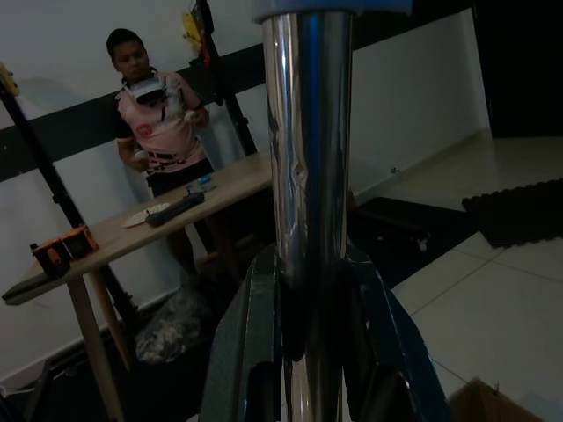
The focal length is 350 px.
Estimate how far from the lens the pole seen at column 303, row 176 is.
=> about 7.4 centimeters
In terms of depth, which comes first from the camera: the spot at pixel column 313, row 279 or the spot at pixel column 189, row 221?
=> the spot at pixel column 313, row 279
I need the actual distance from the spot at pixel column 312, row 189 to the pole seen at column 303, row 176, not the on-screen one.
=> about 0.4 centimeters
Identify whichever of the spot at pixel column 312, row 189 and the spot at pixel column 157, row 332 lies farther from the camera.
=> the spot at pixel column 157, row 332
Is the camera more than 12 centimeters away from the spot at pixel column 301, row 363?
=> no
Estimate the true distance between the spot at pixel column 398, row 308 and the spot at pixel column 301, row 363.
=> about 2.7 centimeters
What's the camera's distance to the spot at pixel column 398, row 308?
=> about 7.5 centimeters
